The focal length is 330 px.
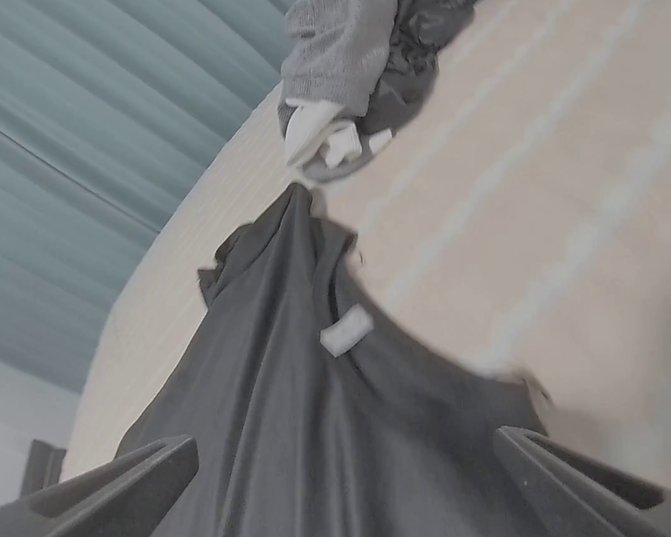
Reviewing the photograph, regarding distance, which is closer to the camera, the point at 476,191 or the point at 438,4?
the point at 476,191

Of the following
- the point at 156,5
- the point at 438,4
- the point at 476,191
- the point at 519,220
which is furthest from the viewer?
the point at 156,5

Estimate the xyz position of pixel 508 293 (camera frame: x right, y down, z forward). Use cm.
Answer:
(8.6, 1.2, 15.1)

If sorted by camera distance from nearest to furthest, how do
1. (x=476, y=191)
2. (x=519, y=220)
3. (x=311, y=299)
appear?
(x=519, y=220) → (x=476, y=191) → (x=311, y=299)

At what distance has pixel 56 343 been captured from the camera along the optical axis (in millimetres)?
1720

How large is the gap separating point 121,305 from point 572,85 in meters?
1.44

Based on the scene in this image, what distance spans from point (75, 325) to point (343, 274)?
2.22 meters

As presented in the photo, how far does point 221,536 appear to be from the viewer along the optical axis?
186mm

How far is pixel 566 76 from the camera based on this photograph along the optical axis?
18.5 centimetres

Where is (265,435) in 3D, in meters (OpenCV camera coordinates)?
(-0.049, 0.117, 0.211)

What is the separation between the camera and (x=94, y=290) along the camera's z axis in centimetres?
160.8

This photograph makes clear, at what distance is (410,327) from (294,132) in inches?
9.31

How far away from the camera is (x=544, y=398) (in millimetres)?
116

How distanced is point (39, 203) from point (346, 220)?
70.16 inches

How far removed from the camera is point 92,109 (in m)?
1.13

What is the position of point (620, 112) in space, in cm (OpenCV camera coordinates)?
(16.8, -9.3, 14.3)

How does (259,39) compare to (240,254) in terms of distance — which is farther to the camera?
(259,39)

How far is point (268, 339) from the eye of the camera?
265 millimetres

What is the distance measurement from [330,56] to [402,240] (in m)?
0.18

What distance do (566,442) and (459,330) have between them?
7.5 cm

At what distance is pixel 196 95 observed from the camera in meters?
1.25

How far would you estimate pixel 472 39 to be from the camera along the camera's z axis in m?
0.30

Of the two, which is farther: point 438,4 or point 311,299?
point 438,4
